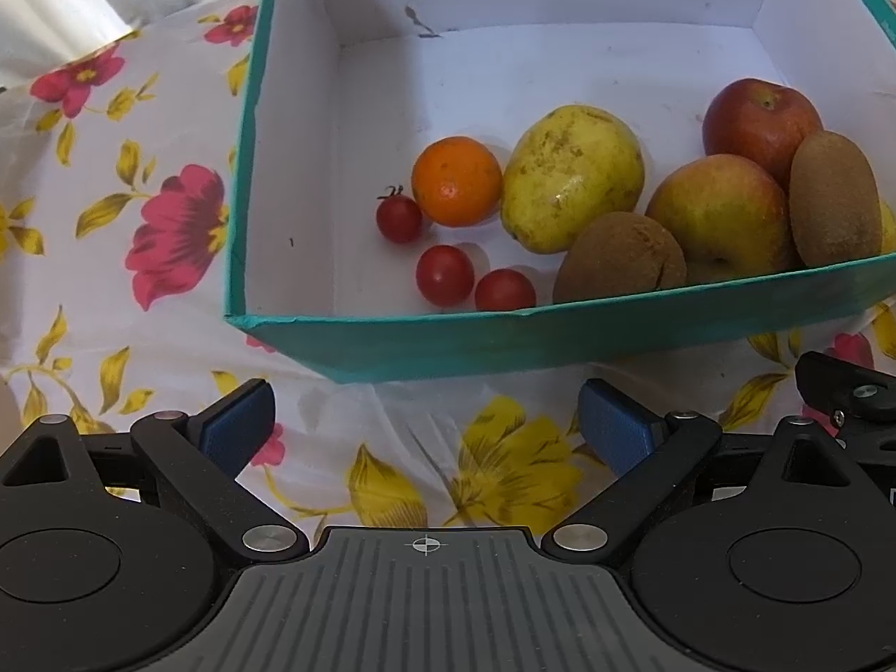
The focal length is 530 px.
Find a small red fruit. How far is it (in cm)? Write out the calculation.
Pixel: (396, 214)
Edge pixels: (380, 198), (416, 238)
Size in pixels = √((416 - 380)² + (238 - 198)²) = 54 px
Real size ≈ 2.5 cm
Depth = focal length · real size / size in pixels = 530 · 2.5 / 54 = 24.5 cm
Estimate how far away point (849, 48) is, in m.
0.193
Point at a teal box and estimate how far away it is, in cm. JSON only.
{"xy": [424, 10], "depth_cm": 28.3}
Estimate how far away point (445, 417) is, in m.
0.222
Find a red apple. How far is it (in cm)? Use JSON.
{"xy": [761, 122], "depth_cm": 20.3}
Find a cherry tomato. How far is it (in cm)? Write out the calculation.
Pixel: (444, 271)
Edge pixels: (415, 276), (474, 276)
Size in pixels = 474 - 415 = 59 px
Real size ≈ 2.5 cm
Depth = focal length · real size / size in pixels = 530 · 2.5 / 59 = 22.5 cm
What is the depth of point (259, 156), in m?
0.168
